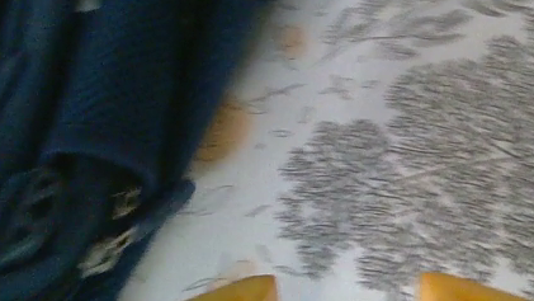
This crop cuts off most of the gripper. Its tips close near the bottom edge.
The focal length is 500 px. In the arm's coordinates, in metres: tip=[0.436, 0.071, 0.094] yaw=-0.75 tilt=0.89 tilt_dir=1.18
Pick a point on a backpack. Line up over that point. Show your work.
Backpack: pixel (91, 31)
Going straight down, the gripper lands at: (441, 300)
Error right in the picture ≈ -0.098 m
Error up in the picture ≈ 0.088 m
Picture right, in the arm's axes = (cos(yaw), sin(yaw)) = (cos(-0.75), sin(-0.75)) = (0.732, -0.682)
Picture up, in the arm's axes = (-sin(yaw), cos(yaw)) = (0.682, 0.732)
Move = error right × picture right + error up × picture up = -0.098 × (0.732, -0.682) + 0.088 × (0.682, 0.732) = (-0.012, 0.131) m
Target = tip + move = (0.436, 0.071) + (-0.012, 0.131) = (0.424, 0.202) m
Length of the move = √((-0.012)² + 0.131²) = 0.132 m
Lined up before moving (within 0.02 m)? 0.132 ≥ 0.02, so no
